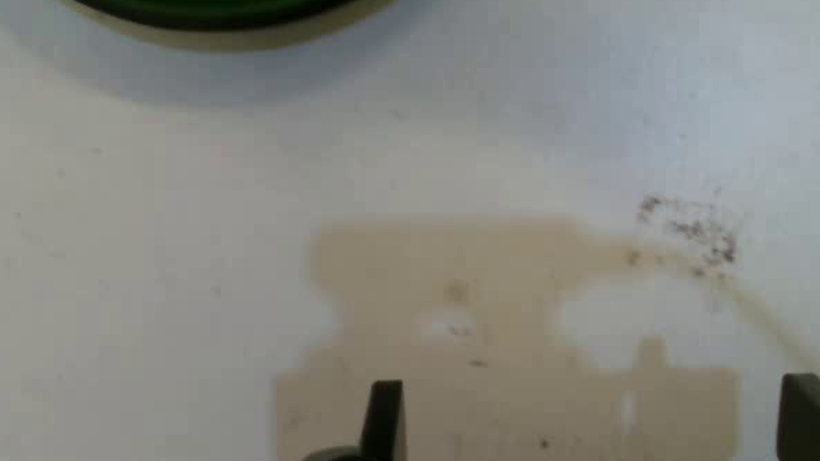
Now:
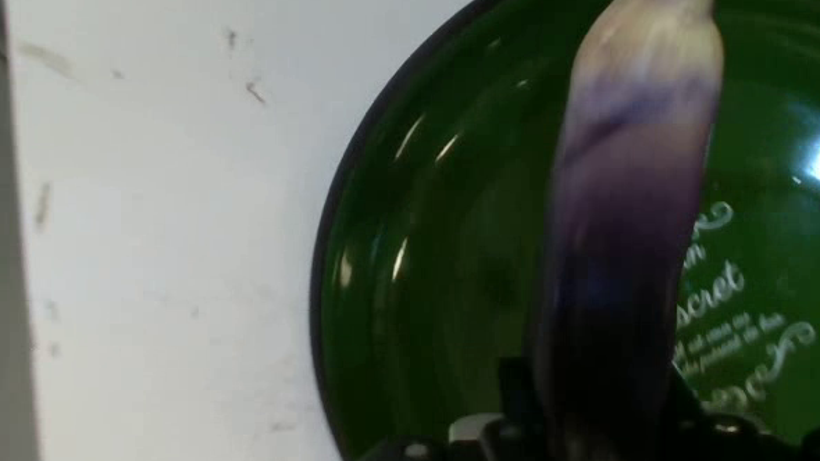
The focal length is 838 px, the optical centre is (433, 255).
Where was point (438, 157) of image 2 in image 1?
out of view
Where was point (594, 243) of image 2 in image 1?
out of view
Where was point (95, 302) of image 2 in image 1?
out of view
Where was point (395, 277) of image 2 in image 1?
out of view
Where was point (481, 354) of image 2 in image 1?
out of view
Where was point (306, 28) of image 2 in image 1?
out of view
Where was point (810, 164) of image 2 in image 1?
out of view
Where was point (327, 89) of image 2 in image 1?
out of view
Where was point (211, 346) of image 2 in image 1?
out of view
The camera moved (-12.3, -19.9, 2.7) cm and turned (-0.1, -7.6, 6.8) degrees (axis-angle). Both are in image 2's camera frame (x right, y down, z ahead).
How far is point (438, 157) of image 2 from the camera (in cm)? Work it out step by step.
Same point in image 1: out of view, so can't triangulate
Estimated depth ≈ 26.6 cm
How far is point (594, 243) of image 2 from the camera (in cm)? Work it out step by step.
Same point in image 1: out of view, so can't triangulate
Estimated depth ≈ 15.4 cm
